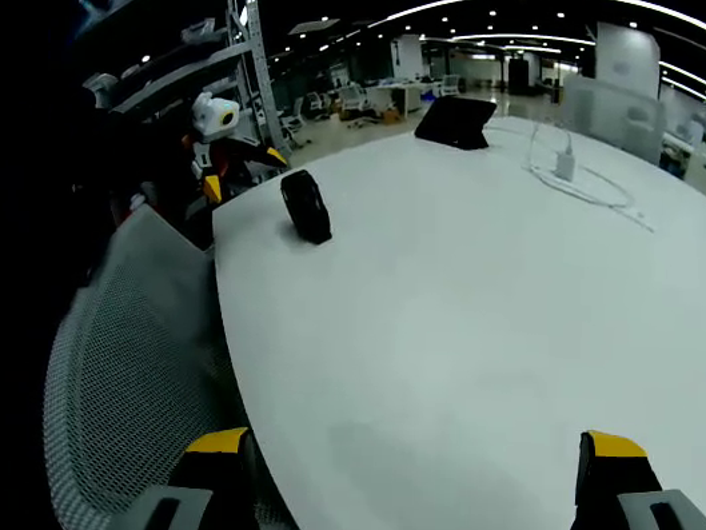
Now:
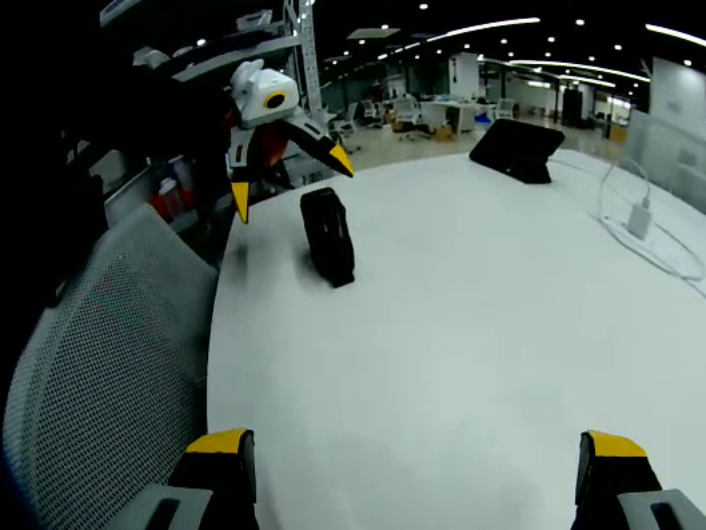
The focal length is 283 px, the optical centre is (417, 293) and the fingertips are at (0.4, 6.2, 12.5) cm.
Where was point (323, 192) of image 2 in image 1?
[299, 174]
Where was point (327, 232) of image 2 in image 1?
[307, 203]
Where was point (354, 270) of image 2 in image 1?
[331, 239]
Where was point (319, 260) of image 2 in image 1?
[302, 228]
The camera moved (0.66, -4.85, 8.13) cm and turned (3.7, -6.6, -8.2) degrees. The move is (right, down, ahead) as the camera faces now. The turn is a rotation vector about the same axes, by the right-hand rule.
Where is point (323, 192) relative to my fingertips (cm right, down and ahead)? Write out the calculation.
In image 1: (299, 174)
Lens distortion: too large to triangulate
Depth ≈ 29.0 cm
Right of the camera ≈ -10.5 cm
Down from the camera ≈ -11.2 cm
From the fingertips = (right, down, depth) - fingertips = (-10.5, -11.2, 29.0) - (0.4, 6.2, 12.5) = (-10.9, -17.4, 16.5) cm
Would the fingertips close on that exact spot? no
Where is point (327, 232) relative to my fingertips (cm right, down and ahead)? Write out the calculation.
In image 1: (307, 203)
Lens distortion: too large to triangulate
Depth ≈ 28.4 cm
Right of the camera ≈ -9.5 cm
Down from the camera ≈ -6.4 cm
From the fingertips = (right, down, depth) - fingertips = (-9.5, -6.4, 28.4) - (0.4, 6.2, 12.5) = (-9.9, -12.6, 15.9) cm
Would the fingertips close on that exact spot? no
